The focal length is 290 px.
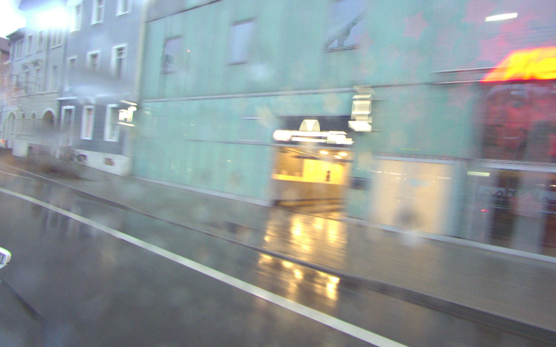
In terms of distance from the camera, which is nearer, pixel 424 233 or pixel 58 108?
pixel 424 233

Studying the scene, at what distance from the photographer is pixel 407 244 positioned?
8.89 m

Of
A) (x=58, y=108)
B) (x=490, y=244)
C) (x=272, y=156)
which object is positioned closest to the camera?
(x=490, y=244)

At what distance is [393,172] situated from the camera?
9.33m

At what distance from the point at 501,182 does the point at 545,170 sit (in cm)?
95

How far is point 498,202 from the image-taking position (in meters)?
7.86

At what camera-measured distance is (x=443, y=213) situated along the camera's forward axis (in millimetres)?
8478

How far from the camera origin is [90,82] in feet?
62.9

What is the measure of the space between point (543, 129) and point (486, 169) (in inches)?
60.3

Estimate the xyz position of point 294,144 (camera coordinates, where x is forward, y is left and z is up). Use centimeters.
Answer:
(1139, -61, 143)

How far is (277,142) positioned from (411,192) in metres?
5.48

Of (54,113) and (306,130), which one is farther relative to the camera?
(54,113)

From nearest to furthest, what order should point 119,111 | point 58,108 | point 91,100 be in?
point 119,111
point 91,100
point 58,108

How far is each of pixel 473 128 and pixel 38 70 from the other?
111ft

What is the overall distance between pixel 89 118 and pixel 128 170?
6.82m

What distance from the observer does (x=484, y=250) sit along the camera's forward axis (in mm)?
7900

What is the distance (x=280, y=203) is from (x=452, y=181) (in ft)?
22.3

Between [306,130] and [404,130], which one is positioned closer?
[404,130]

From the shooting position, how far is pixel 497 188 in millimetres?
7854

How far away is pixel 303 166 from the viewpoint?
35054 mm

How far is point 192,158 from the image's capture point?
14.5 metres

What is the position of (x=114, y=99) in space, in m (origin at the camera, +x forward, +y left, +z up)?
(18.40, 10.62, 5.11)

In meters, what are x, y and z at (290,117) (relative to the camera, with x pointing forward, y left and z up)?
(11.53, -0.47, 2.46)
